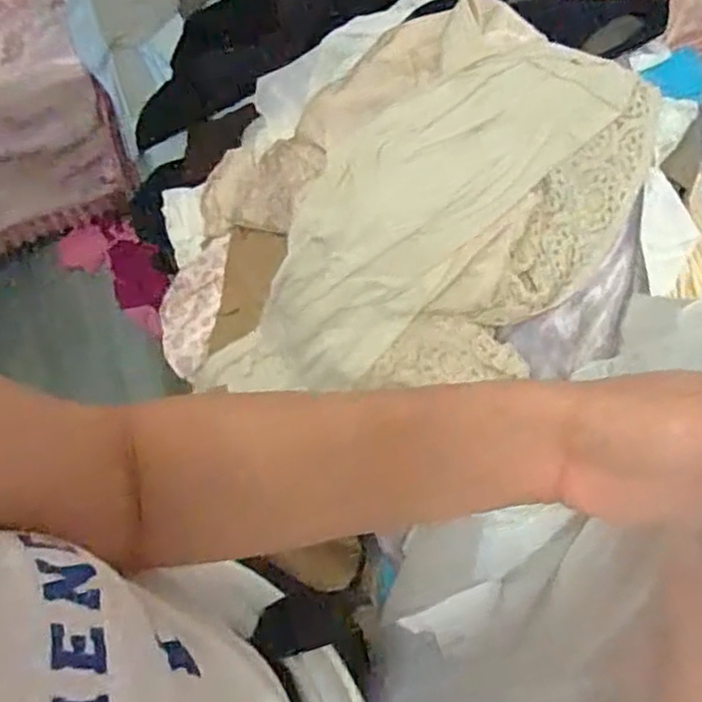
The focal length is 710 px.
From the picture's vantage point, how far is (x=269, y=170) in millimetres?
912

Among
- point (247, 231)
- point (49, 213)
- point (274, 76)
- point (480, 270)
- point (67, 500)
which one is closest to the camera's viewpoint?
point (67, 500)

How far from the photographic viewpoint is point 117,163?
1402 mm

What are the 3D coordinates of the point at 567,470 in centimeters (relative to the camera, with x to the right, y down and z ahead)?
(9.0, 4.8, 29.4)

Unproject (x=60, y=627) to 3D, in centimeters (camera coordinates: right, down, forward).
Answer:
(-9.3, 8.7, 25.0)

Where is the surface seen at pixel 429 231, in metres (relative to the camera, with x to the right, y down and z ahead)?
(0.088, -0.134, 0.761)

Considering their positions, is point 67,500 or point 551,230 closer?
point 67,500

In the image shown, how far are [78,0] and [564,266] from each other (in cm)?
95.7

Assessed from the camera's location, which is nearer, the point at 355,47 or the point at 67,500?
the point at 67,500

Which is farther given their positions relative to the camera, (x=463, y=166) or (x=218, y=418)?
(x=463, y=166)

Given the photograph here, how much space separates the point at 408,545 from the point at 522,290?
31.4 centimetres

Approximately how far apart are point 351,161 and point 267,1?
0.487m

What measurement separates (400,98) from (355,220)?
0.522ft

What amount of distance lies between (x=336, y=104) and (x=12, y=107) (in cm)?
65.9

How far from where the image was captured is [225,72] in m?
1.124

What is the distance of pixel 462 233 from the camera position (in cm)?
74.9

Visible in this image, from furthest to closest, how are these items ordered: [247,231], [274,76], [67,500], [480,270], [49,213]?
[49,213] > [274,76] > [247,231] > [480,270] > [67,500]

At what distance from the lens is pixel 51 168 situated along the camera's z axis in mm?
1334

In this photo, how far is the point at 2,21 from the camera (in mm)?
1180

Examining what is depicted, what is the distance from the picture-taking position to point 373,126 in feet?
2.655

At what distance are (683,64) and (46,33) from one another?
999mm

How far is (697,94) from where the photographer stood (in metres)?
0.852

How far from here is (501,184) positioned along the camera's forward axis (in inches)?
29.41
